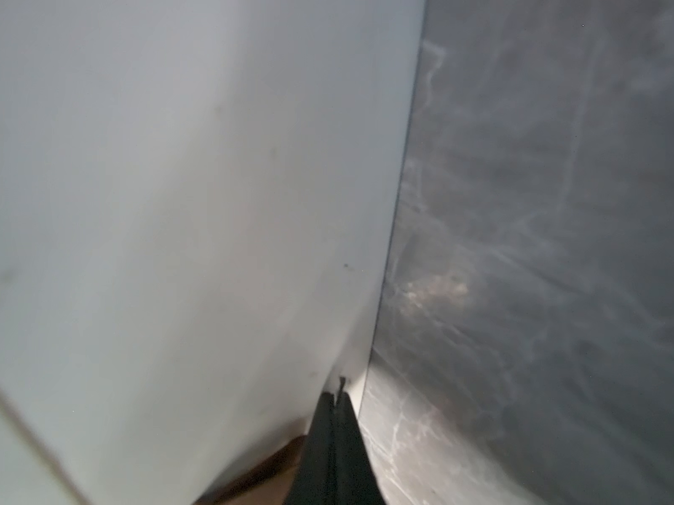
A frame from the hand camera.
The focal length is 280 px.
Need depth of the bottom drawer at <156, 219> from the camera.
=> It's roughly 4.3 centimeters from the lens.
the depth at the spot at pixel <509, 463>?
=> The spot at pixel <509, 463> sits about 7.2 centimeters away.
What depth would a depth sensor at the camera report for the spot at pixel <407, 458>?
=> The depth is 10.6 centimeters.
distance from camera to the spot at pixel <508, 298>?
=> Depth: 6.1 centimeters.
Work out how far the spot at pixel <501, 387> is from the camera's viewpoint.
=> Around 6.8 centimeters.
